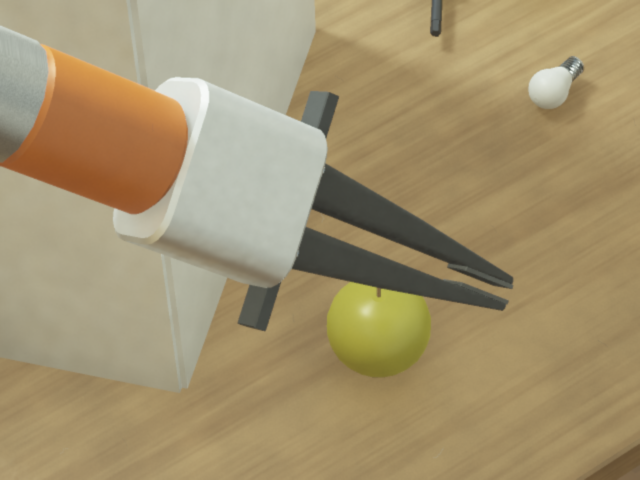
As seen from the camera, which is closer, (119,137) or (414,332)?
(119,137)

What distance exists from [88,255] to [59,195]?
0.162 ft

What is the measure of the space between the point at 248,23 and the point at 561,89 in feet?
0.793

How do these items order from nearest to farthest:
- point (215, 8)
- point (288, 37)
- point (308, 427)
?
point (215, 8), point (308, 427), point (288, 37)

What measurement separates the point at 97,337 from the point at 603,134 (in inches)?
14.54

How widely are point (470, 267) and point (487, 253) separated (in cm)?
41.2

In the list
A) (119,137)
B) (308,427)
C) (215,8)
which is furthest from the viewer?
(308,427)

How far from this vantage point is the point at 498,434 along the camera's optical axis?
115.5cm

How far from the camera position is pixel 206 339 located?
3.948ft

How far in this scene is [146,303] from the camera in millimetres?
1116

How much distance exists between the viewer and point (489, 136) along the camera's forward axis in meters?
1.302

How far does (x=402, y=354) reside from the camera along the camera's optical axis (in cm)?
114.9

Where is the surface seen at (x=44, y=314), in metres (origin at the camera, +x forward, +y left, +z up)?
(1.151, 0.160, -0.043)

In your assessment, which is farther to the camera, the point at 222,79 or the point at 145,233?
the point at 222,79

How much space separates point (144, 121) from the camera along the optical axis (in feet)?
2.363

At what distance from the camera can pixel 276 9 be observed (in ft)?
4.046

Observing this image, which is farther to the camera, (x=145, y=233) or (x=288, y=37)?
(x=288, y=37)

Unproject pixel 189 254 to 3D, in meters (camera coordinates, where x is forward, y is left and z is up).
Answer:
(0.744, 0.049, -0.005)

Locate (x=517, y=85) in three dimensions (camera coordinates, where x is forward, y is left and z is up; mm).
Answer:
(1331, -132, 104)

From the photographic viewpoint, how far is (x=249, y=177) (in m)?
0.748

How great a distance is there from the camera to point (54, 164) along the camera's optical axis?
0.709m

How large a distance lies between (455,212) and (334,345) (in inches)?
5.92

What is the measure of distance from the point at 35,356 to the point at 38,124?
508mm
